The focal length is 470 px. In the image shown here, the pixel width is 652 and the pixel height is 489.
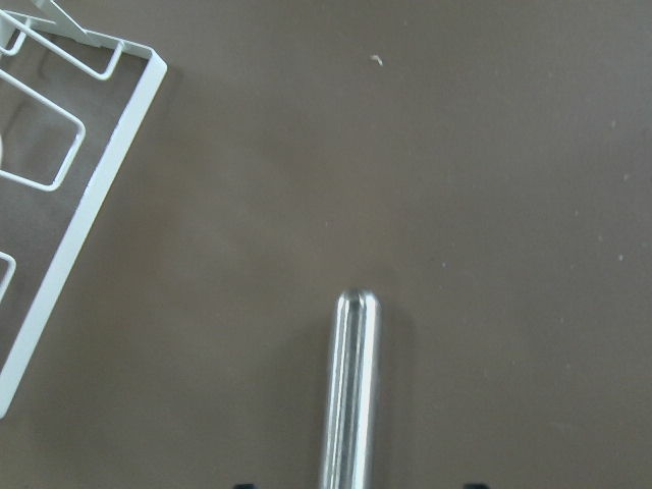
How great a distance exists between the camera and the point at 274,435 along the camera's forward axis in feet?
0.749

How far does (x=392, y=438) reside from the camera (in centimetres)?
21.7

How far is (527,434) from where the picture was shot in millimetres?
207

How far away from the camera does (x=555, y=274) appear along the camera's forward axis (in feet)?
0.716

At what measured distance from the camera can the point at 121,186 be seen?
0.908ft

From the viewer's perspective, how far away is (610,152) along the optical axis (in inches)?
8.86

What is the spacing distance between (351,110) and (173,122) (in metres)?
0.106

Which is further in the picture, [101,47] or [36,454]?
[101,47]

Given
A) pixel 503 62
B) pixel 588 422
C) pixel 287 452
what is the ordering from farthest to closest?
pixel 503 62, pixel 287 452, pixel 588 422

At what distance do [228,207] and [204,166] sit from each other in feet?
0.098

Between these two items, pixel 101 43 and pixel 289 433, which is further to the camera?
pixel 101 43

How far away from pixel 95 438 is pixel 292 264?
137 millimetres

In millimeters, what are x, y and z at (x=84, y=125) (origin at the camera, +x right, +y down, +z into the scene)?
(-149, -75, 290)

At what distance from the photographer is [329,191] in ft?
0.820

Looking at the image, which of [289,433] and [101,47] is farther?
[101,47]

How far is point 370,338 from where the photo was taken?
0.732ft

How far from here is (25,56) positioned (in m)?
0.314

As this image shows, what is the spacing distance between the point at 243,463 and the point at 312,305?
82mm

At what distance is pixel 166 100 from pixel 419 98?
0.149 m

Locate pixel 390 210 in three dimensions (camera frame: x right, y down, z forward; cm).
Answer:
(3.3, -1.9, 24.1)

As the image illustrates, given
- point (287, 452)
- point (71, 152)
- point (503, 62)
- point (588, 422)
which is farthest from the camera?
point (71, 152)

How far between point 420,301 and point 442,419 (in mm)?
54

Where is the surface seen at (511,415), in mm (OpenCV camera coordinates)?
(82, 74, 210)
